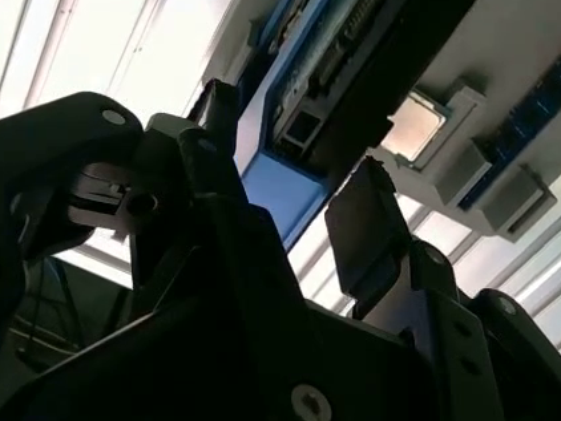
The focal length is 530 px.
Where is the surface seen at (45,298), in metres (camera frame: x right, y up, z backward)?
(-0.651, -0.243, -1.447)

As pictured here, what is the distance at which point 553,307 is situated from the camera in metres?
0.38

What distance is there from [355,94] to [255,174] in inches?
1.26

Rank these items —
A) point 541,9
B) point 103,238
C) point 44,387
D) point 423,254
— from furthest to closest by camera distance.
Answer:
point 103,238 → point 541,9 → point 423,254 → point 44,387

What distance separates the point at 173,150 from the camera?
110 mm

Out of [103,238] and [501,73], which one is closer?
[501,73]

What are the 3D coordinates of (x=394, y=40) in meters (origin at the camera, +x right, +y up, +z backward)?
(0.026, 0.039, -0.120)

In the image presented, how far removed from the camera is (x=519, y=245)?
35.2cm

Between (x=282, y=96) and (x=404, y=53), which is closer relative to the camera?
(x=404, y=53)

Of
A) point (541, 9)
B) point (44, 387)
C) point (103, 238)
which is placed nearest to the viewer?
point (44, 387)

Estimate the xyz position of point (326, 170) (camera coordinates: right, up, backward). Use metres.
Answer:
(0.012, 0.011, -0.139)

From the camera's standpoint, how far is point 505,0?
255mm

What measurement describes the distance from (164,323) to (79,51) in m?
0.25

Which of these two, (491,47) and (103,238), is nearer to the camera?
(491,47)

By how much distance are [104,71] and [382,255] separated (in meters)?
0.22

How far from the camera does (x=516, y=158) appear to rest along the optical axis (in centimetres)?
27.7

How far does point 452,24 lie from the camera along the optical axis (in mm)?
118

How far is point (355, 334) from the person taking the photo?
9.1cm

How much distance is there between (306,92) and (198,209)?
0.164 ft

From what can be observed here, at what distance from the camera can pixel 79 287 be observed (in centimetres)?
142.4

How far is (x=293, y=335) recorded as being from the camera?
7.4 cm

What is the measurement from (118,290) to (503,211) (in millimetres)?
1269

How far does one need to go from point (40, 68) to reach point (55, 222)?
227 mm
